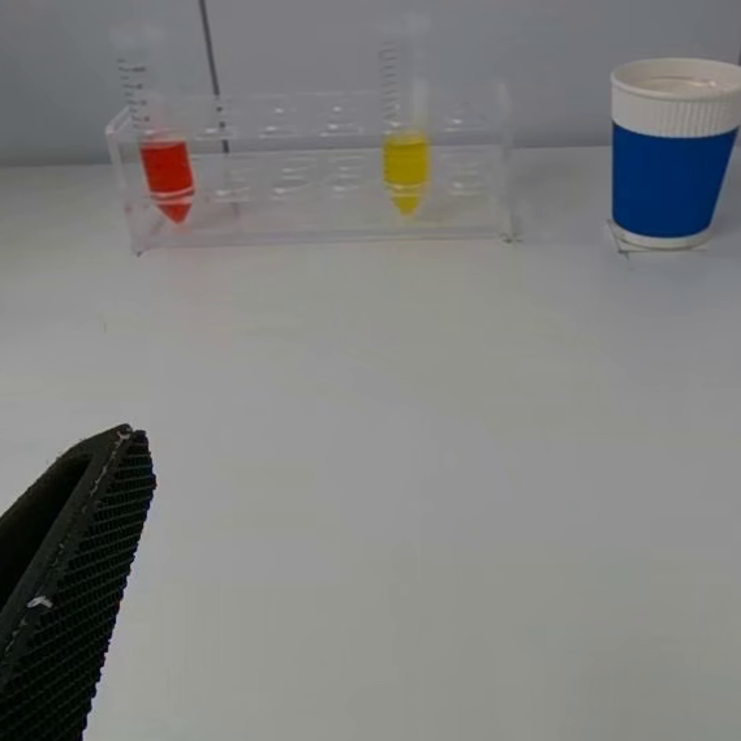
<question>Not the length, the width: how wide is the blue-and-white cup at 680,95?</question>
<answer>Best guess: 6.3 cm.</answer>
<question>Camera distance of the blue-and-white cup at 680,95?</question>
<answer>That's 44.3 cm.</answer>
